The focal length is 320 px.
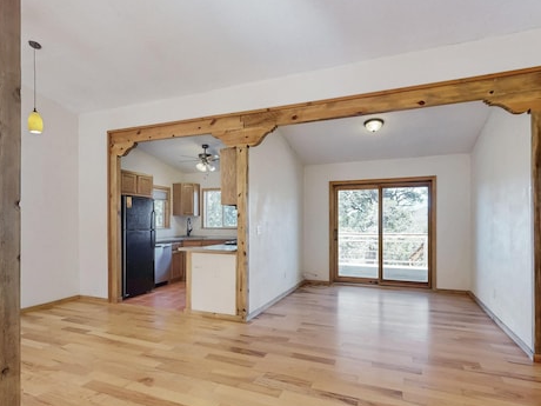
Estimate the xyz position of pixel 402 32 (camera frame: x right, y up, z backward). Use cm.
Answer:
(116, 150, -302)

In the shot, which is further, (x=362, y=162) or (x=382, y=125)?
(x=362, y=162)

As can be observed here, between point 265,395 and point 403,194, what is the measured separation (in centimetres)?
494

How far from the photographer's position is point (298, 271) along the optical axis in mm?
6035

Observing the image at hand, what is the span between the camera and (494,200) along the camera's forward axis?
4.23 metres

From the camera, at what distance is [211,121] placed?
411cm

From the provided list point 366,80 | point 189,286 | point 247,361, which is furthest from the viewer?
point 189,286

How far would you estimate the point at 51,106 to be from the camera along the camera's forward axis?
14.6ft

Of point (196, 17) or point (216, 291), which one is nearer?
point (196, 17)

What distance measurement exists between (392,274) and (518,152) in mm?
3259

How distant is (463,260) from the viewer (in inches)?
222

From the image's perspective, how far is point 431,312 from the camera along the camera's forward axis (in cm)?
436

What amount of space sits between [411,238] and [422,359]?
352 cm

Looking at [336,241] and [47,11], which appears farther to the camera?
[336,241]

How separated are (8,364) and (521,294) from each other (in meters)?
4.03

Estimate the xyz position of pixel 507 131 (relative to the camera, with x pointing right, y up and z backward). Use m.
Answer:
(2.60, 0.78, -3.79)

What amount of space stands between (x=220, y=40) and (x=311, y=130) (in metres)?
2.33

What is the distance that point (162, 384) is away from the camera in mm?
2260

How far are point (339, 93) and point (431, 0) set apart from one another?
3.60ft

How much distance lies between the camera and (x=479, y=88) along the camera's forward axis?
3.15 meters

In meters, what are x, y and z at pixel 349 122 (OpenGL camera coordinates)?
(1.15, 1.16, -4.88)

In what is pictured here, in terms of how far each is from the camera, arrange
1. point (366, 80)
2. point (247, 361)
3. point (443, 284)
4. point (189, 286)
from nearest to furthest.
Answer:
point (247, 361) < point (366, 80) < point (189, 286) < point (443, 284)

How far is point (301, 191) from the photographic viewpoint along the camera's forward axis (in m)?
6.45
